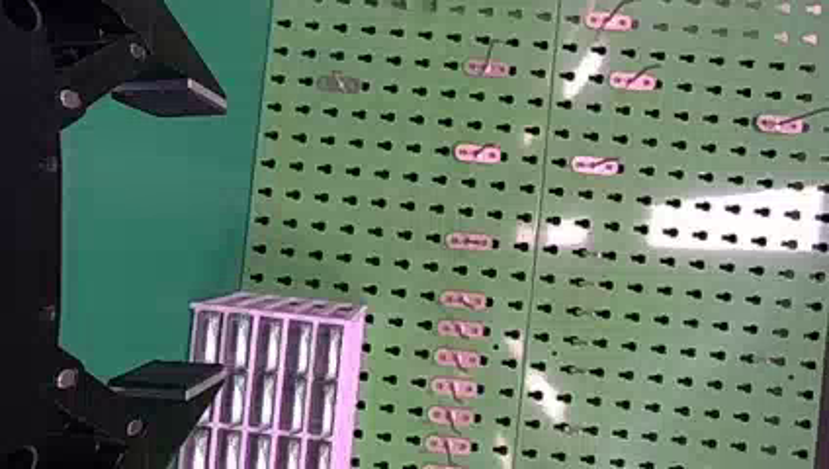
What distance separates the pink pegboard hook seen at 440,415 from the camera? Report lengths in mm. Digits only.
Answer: 713
